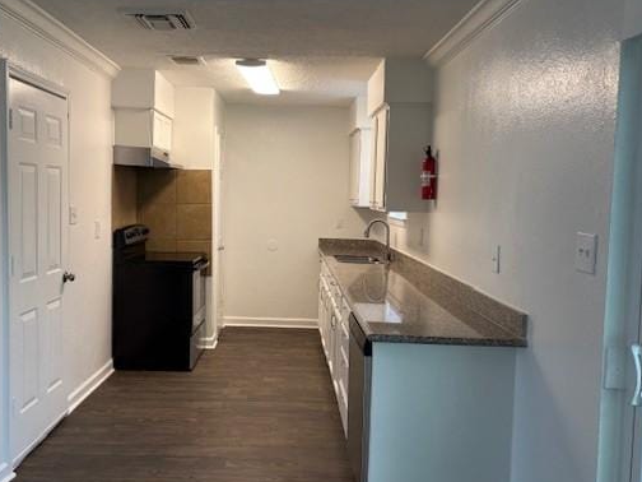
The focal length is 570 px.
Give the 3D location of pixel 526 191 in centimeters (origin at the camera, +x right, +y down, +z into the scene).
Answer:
(81, -20, 231)

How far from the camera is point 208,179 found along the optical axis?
5.19 m

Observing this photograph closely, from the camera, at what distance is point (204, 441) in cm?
328

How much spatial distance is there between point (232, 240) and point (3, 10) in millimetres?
3842

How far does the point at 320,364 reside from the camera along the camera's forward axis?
16.3ft

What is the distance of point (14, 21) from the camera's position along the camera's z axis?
8.93ft

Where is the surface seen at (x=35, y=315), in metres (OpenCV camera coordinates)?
(-1.56, 0.41, 3.04)

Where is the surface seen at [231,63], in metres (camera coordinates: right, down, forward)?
(-0.66, -1.31, 4.15)

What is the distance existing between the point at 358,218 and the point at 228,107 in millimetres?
1850

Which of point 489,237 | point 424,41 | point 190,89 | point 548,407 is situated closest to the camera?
point 548,407

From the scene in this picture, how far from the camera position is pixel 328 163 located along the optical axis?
6.24 meters

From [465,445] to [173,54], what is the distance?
2958 mm

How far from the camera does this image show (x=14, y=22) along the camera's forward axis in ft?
8.94

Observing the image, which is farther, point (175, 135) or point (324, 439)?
point (175, 135)

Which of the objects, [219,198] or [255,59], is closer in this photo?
[255,59]

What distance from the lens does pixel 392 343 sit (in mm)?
2401

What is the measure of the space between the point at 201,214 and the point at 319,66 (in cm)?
183

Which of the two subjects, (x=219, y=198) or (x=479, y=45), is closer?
(x=479, y=45)

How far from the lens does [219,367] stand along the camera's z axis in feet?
15.6

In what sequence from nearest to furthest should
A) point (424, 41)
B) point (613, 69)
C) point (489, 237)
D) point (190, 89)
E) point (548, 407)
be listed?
1. point (613, 69)
2. point (548, 407)
3. point (489, 237)
4. point (424, 41)
5. point (190, 89)

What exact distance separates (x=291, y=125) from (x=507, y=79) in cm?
387

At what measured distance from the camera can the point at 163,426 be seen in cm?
348

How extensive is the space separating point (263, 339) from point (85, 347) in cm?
211
